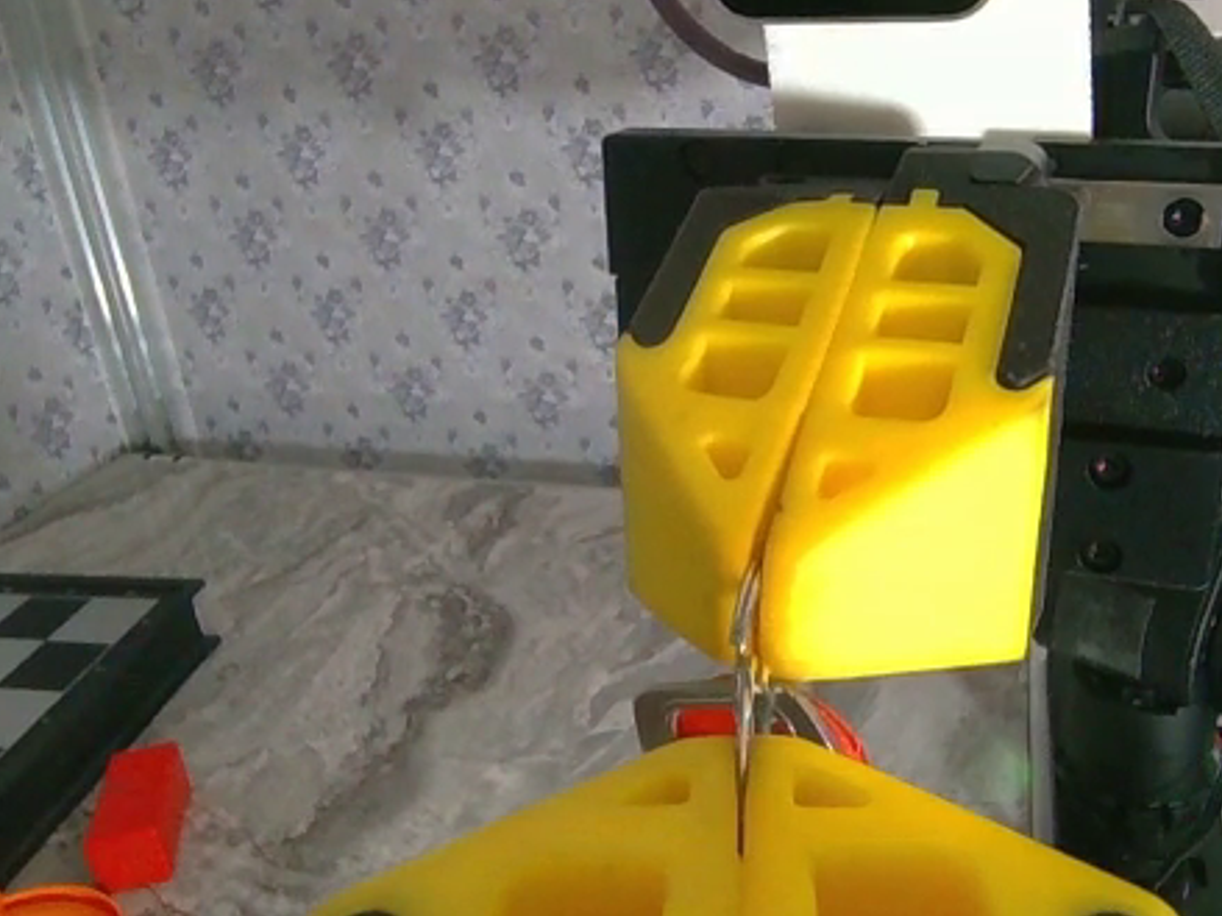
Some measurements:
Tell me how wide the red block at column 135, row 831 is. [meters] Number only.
0.04

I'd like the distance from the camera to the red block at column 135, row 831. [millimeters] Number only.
468

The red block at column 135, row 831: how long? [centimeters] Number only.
6

